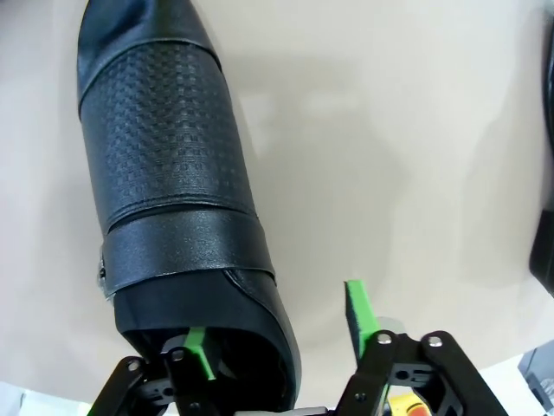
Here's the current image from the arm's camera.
Q: Estimate the camera's range to the spot at column 394, row 267. Use centimetres. Roughly is fine.
A: 22 centimetres.
Q: Estimate the camera's range to the spot at column 127, row 194. Use centimetres. Roughly is fine.
A: 11 centimetres.
Q: Estimate the camera's range to the spot at column 412, row 259. Use centimetres. Roughly is fine.
A: 22 centimetres.
Q: Estimate the camera's range to the spot at column 403, row 133. Use centimetres. Roughly is fine.
A: 18 centimetres.
